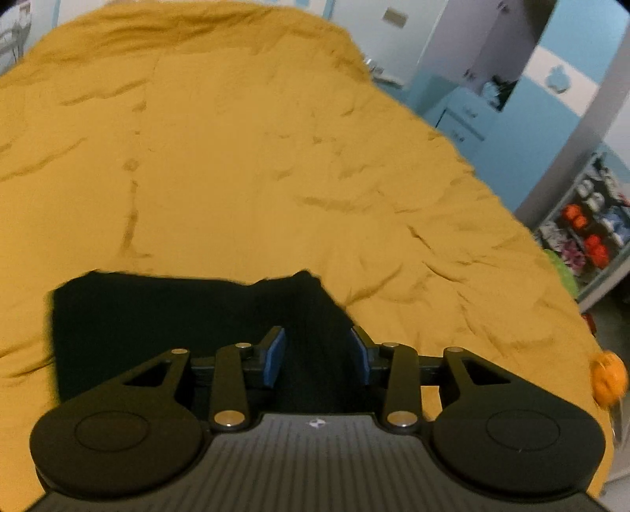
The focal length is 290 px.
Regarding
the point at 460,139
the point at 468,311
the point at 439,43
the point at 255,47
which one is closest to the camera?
the point at 468,311

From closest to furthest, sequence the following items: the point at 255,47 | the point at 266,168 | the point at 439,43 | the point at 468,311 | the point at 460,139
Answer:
the point at 468,311 < the point at 266,168 < the point at 255,47 < the point at 439,43 < the point at 460,139

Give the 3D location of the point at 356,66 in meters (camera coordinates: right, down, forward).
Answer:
(0.162, -0.928, 1.133)

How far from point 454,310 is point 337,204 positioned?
0.221m

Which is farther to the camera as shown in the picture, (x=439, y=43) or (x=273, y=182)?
(x=439, y=43)

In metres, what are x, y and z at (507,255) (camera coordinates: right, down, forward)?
(0.355, -0.024, 0.486)

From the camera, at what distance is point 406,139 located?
69.7 centimetres

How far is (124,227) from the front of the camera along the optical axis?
30.2 cm

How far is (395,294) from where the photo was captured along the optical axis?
35.0cm

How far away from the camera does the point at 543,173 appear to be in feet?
3.883

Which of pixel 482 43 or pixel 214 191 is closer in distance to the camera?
pixel 214 191

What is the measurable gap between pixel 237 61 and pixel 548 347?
1182mm

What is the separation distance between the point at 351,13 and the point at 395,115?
1.203 metres

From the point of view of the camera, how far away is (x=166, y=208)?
34.1 centimetres

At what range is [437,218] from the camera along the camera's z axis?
484 millimetres

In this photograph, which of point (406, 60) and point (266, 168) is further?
point (406, 60)

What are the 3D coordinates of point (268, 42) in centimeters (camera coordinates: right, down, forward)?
(-22.7, -97.2, 99.3)

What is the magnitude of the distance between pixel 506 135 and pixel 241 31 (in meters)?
1.472

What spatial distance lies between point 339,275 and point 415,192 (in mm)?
278

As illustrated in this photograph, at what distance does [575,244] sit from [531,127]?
77.0 cm

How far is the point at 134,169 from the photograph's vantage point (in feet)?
1.210

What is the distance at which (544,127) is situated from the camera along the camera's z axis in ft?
3.609

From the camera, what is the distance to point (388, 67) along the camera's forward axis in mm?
1747
